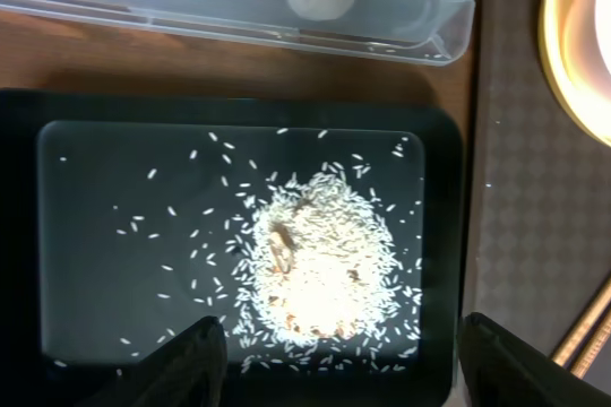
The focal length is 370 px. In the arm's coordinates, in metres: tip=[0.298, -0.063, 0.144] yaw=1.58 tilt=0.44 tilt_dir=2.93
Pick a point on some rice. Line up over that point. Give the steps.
Rice: at (318, 266)
Going straight down, the gripper lands at: (314, 249)
Offset right in the picture ~ 0.003 m
Offset up in the picture ~ -0.012 m
Picture right, in the arm's axes = (cos(yaw), sin(yaw)) = (cos(1.58), sin(1.58)) = (-0.009, 1.000)
Picture up, in the arm's axes = (-sin(yaw), cos(yaw)) = (-1.000, -0.009)
Move = offset right * picture right + offset up * picture up = 0.003 * (-0.009, 1.000) + (-0.012) * (-1.000, -0.009) = (0.012, 0.003) m
Target = tip + move = (0.298, -0.063) + (0.012, 0.003) = (0.310, -0.060) m
Distance to move = sqrt(0.012**2 + 0.003**2) = 0.012 m
Lined up to begin with (within 0.02 m)? 0.012 < 0.02, so yes
